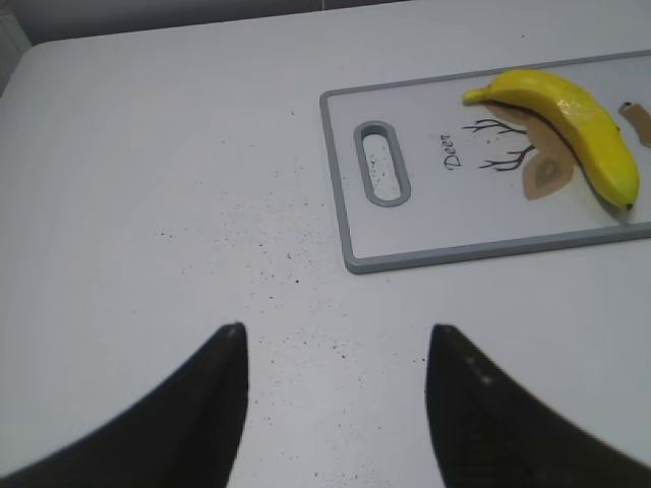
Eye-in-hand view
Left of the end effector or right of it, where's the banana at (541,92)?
Right

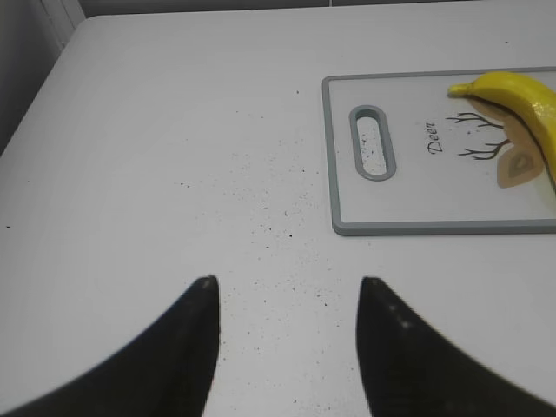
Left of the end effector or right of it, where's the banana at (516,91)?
Right

